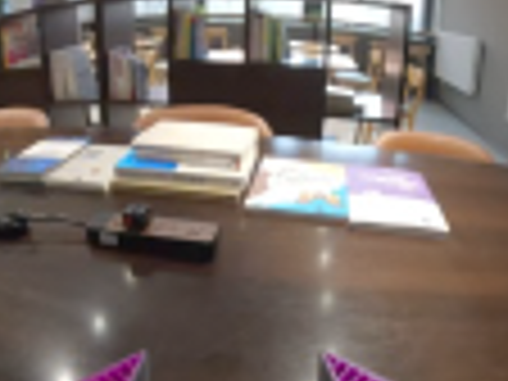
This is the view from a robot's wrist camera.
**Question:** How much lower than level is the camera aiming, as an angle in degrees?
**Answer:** 26°

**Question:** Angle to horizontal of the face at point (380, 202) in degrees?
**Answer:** 2°

